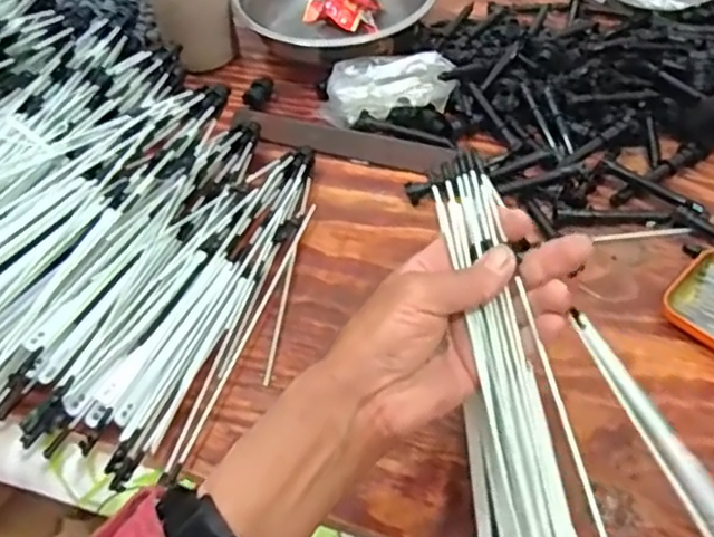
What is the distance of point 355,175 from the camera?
0.680 m

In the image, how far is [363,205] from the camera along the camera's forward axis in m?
0.658

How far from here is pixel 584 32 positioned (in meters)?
0.781

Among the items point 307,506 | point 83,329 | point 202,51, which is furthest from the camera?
point 202,51

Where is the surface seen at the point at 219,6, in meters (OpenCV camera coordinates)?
(-0.148, -0.284, 0.769)

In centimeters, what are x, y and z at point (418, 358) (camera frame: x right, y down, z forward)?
(3.1, 4.3, 38.7)

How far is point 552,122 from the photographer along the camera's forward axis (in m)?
0.675

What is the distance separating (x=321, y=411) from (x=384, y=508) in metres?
0.129

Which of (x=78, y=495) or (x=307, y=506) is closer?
(x=307, y=506)

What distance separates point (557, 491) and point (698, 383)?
161 millimetres

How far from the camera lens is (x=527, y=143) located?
67.2 centimetres

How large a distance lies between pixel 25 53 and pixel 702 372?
1.938 ft

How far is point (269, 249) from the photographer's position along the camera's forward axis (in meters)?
0.604

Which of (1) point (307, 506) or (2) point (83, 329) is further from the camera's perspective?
(2) point (83, 329)

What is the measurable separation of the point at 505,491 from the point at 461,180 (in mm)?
176

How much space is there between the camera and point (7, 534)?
79.3cm

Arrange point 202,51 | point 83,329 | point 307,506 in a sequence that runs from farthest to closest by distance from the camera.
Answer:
point 202,51 > point 83,329 > point 307,506

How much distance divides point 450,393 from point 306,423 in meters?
0.078

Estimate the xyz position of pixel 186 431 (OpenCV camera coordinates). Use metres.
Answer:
(-0.114, 0.105, 0.520)

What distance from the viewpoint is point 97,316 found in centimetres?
54.2

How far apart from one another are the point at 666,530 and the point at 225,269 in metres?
0.339

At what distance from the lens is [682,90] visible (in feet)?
2.252
